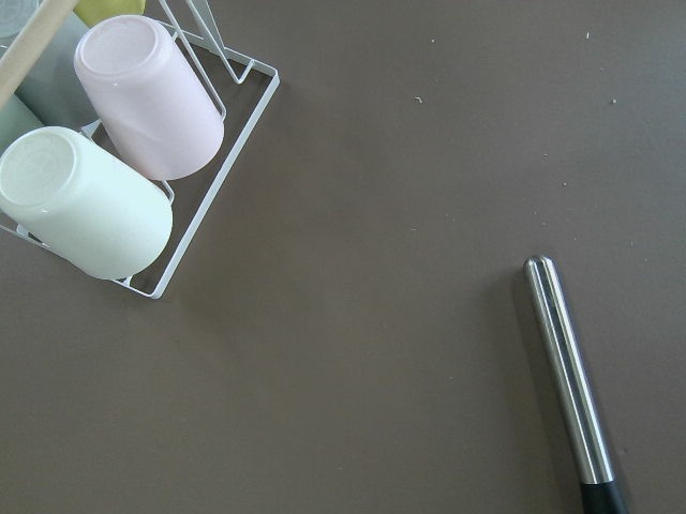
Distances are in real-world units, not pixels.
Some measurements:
Question: distance between the spot at pixel (x=73, y=350) and the spot at pixel (x=374, y=276)? Round it.
Answer: approximately 0.25 metres

Question: dist the spot at pixel (x=624, y=479) to the spot at pixel (x=438, y=55)? Round it.
Answer: approximately 0.39 metres

Question: Distance of the spot at pixel (x=175, y=226) from the lens? Round it.
Answer: approximately 0.42 metres

Question: The spot at pixel (x=73, y=350) is how far from the camera? Round it.
Answer: approximately 0.40 metres

Question: hey which is further back, the spot at pixel (x=374, y=276) or the spot at pixel (x=76, y=167)
Answer: the spot at pixel (x=374, y=276)

Question: Estimate, in the real 3D scene, the distance from the spot at pixel (x=580, y=135) to the spot at pixel (x=76, y=167). Round it.
Answer: approximately 0.40 metres

Question: The spot at pixel (x=438, y=55) and the spot at pixel (x=624, y=479): which of them is farther from the lens?
Answer: the spot at pixel (x=438, y=55)

Question: What's the depth to the spot at pixel (x=580, y=135)? Round it.
Answer: approximately 0.44 metres

